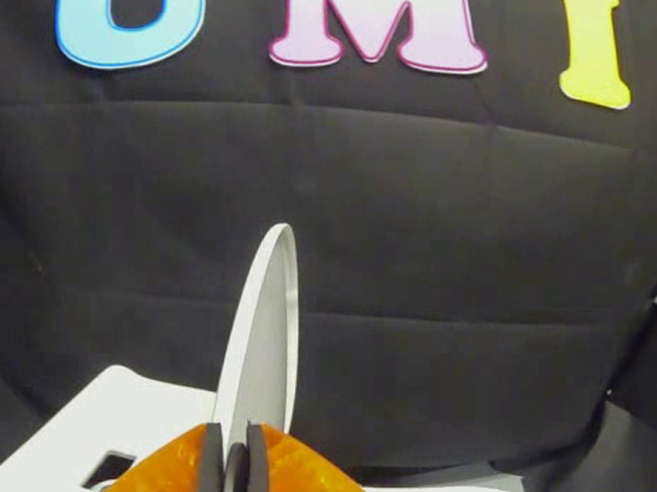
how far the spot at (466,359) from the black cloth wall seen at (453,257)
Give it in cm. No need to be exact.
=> 23 cm
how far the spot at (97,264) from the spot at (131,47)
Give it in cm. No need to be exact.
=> 46 cm
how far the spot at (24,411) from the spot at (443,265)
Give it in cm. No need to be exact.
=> 106 cm
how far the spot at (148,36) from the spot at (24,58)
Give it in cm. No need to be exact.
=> 27 cm
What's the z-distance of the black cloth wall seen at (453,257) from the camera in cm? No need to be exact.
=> 77 cm
